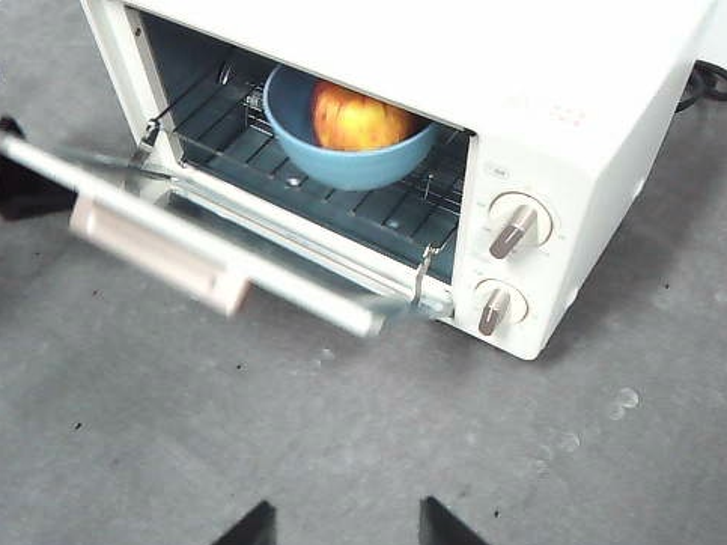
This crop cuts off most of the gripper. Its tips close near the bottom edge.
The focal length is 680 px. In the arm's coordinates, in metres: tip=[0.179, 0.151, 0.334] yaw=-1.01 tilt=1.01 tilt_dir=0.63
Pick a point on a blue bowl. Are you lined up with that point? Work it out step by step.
Blue bowl: at (354, 167)
Where the gripper would land if lowered vertically: below the image
Offset right in the image ≈ -0.012 m
Offset up in the image ≈ 0.296 m
Image right, in the arm's axes = (cos(yaw), sin(yaw)) = (cos(-1.01), sin(-1.01)) = (0.532, -0.847)
Image up, in the arm's axes = (-sin(yaw), cos(yaw)) = (0.847, 0.532)
Move = offset right · image right + offset up · image up = -0.012 · (0.532, -0.847) + 0.296 · (0.847, 0.532) = (0.244, 0.168) m
Target = tip + move = (0.179, 0.151) + (0.244, 0.168) = (0.423, 0.319) m
Length of the move = √(0.244² + 0.168²) = 0.296 m
Lined up (within 0.02 m)? 0.296 ≥ 0.02, so no
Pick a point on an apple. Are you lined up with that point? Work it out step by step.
Apple: at (358, 115)
Where the gripper would land if lowered vertically: below the image
Offset right in the image ≈ -0.007 m
Offset up in the image ≈ 0.314 m
Image right, in the arm's axes = (cos(yaw), sin(yaw)) = (cos(-1.01), sin(-1.01)) = (0.532, -0.847)
Image up, in the arm's axes = (-sin(yaw), cos(yaw)) = (0.847, 0.532)
Move = offset right · image right + offset up · image up = -0.007 · (0.532, -0.847) + 0.314 · (0.847, 0.532) = (0.262, 0.173) m
Target = tip + move = (0.179, 0.151) + (0.262, 0.173) = (0.441, 0.324) m
Length of the move = √(0.262² + 0.173²) = 0.314 m
Lined up (within 0.02 m)? 0.314 ≥ 0.02, so no
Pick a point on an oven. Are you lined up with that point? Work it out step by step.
Oven: at (559, 136)
Where the gripper would land if lowered vertically: below the image
Offset right in the image ≈ 0.093 m
Offset up in the image ≈ 0.239 m
Image right, in the arm's axes = (cos(yaw), sin(yaw)) = (cos(-1.01), sin(-1.01)) = (0.532, -0.847)
Image up, in the arm's axes = (-sin(yaw), cos(yaw)) = (0.847, 0.532)
Move = offset right · image right + offset up · image up = 0.093 · (0.532, -0.847) + 0.239 · (0.847, 0.532) = (0.252, 0.048) m
Target = tip + move = (0.179, 0.151) + (0.252, 0.048) = (0.431, 0.199) m
Length of the move = √(0.252² + 0.048²) = 0.257 m
Lined up (within 0.02 m)? 0.257 ≥ 0.02, so no
